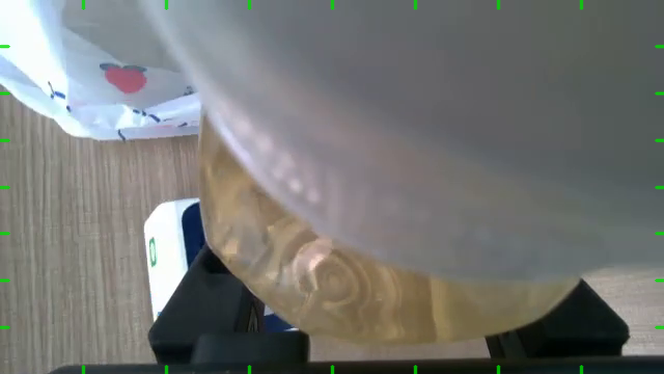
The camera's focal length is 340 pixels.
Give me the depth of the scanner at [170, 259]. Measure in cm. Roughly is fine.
About 18 cm.
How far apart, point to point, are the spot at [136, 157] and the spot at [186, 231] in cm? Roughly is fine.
My estimate is 9 cm.
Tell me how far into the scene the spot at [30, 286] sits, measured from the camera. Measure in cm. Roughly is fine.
About 18 cm from the camera.
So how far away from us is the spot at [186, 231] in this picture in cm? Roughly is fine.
It's about 19 cm away.
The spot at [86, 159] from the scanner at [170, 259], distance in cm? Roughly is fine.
approx 10 cm
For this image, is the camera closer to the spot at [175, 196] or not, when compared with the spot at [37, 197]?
Nope
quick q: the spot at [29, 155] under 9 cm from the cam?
Nope
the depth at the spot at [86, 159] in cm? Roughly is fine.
That's 22 cm.
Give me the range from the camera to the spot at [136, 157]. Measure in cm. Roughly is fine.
I'd estimate 24 cm.
